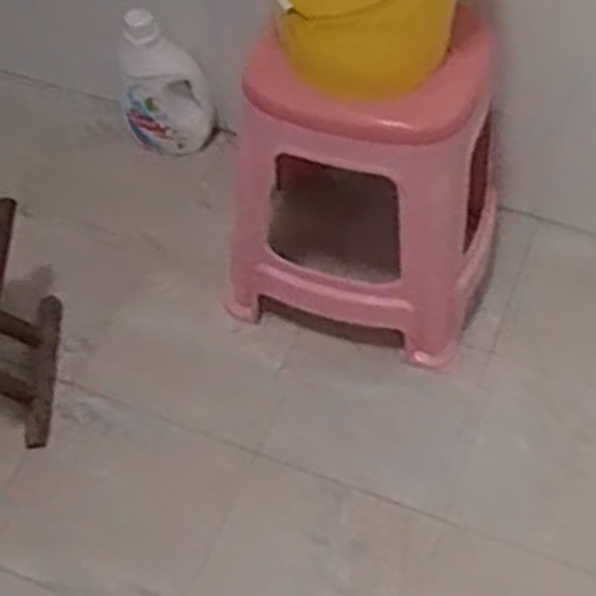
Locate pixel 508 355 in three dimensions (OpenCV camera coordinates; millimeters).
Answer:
(318, 87, 1487)

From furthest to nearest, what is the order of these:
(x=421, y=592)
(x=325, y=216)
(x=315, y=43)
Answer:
(x=325, y=216) → (x=421, y=592) → (x=315, y=43)

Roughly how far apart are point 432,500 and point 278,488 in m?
0.214

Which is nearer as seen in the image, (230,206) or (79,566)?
(79,566)

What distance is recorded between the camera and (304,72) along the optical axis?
1213 mm

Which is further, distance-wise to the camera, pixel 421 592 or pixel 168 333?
pixel 168 333

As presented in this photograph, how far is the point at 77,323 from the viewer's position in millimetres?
1518

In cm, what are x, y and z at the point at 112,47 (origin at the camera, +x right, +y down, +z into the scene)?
(-30.1, -40.7, 160.4)

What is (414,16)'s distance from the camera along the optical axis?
113.7cm

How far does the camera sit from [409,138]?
3.940 ft

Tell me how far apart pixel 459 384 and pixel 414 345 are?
86mm

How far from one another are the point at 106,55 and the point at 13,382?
0.568 metres

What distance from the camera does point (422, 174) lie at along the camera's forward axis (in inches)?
49.05

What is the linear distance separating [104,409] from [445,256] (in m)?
0.545

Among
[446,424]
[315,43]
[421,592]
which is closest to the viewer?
[315,43]

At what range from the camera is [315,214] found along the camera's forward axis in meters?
1.590

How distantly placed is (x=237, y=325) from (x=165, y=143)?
375 millimetres

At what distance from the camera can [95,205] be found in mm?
1653

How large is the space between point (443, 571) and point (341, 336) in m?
0.366

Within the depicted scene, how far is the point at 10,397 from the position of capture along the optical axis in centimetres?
140.9

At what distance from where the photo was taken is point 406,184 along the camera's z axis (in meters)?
1.260

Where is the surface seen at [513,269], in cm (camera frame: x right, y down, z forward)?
(34.0, -4.5, 155.5)
